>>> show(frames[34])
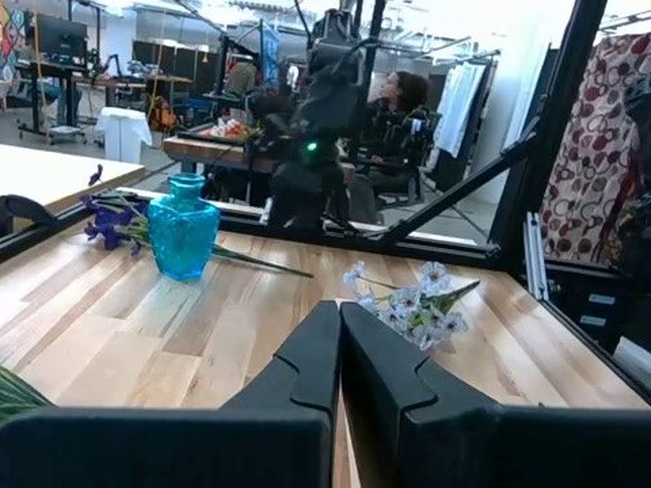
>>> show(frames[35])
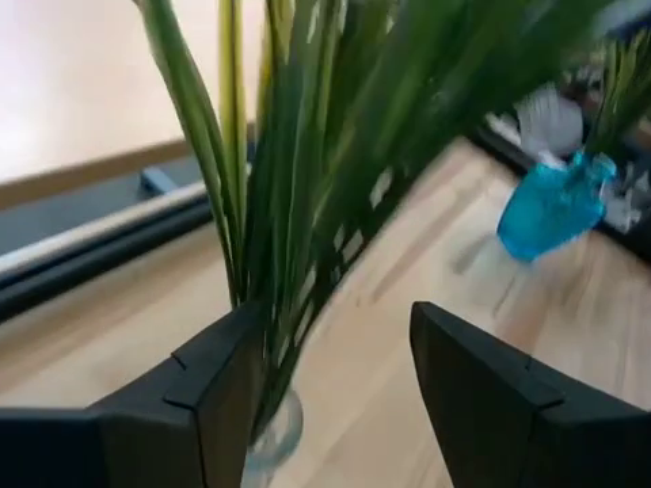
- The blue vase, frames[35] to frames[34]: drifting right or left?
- left
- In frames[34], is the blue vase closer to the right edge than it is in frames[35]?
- no
